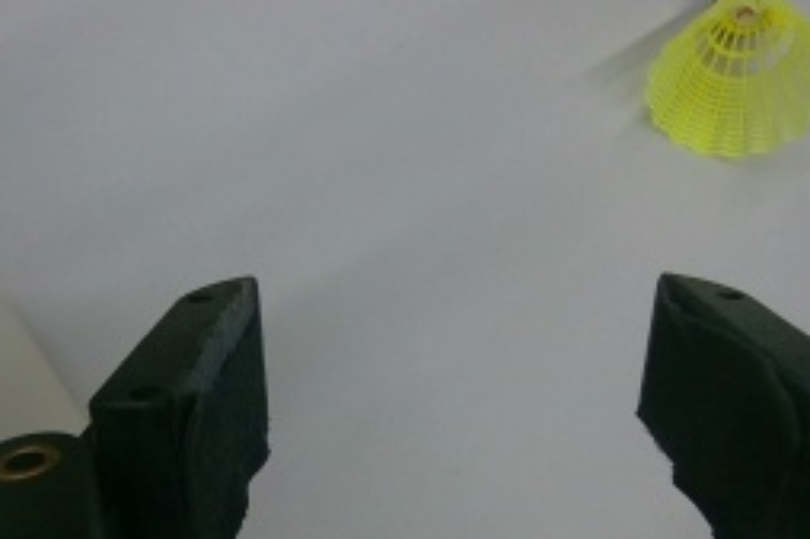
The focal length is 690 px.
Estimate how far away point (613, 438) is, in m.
0.261
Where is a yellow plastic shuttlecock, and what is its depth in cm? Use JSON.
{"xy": [744, 78], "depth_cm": 28.0}
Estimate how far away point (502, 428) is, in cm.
25.8
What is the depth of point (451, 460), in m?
0.253
